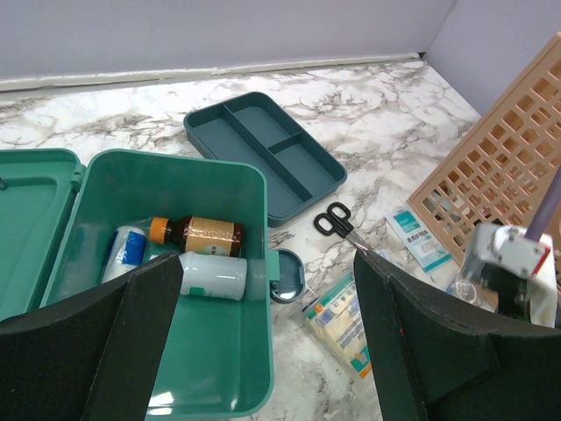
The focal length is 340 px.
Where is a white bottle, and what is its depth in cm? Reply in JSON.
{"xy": [216, 276], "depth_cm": 34.9}
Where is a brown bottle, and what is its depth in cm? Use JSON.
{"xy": [203, 236], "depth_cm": 37.0}
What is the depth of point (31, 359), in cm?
6.0
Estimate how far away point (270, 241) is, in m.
0.439
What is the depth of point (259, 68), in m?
0.645
